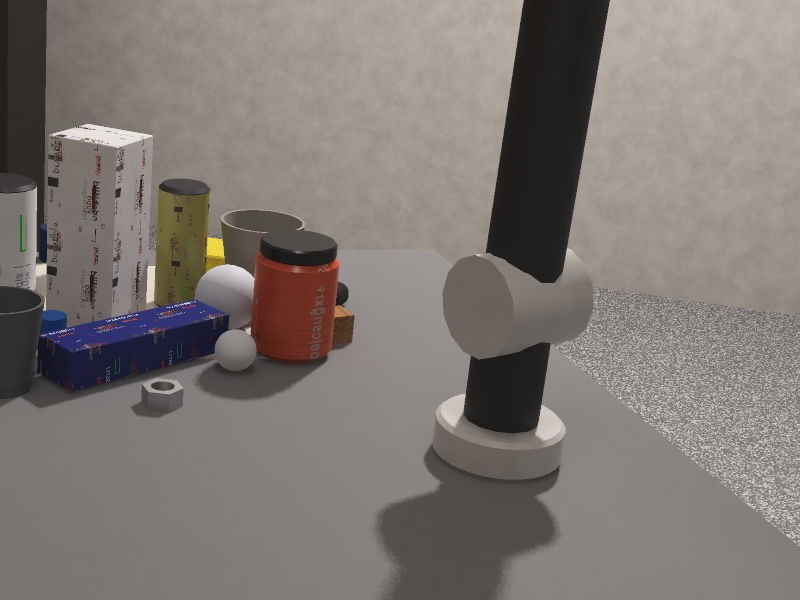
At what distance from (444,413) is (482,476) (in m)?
0.067

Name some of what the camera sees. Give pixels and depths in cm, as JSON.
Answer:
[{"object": "jar", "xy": [294, 295], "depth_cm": 119.6}, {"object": "ball", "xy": [235, 350], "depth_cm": 117.6}]

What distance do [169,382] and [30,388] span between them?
12.2 centimetres

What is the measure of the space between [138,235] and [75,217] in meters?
0.067

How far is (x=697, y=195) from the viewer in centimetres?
417.6

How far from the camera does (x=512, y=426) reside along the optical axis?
41.08 inches

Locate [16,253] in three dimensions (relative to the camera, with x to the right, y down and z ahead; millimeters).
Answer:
(-394, -48, 1287)

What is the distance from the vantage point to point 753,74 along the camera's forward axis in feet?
13.228

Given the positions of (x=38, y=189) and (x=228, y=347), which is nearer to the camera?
(x=228, y=347)

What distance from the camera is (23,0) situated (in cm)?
374.6

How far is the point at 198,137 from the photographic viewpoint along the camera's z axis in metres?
4.343

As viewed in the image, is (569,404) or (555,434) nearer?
(555,434)

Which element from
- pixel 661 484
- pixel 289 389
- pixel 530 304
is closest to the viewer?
pixel 530 304

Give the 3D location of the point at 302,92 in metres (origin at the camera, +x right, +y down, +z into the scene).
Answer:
(-0.330, -0.703, 4.245)

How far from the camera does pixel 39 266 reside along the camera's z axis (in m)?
1.418

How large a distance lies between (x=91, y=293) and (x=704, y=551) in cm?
61.9

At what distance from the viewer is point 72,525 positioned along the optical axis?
90.0 centimetres

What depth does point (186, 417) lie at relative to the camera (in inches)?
42.91
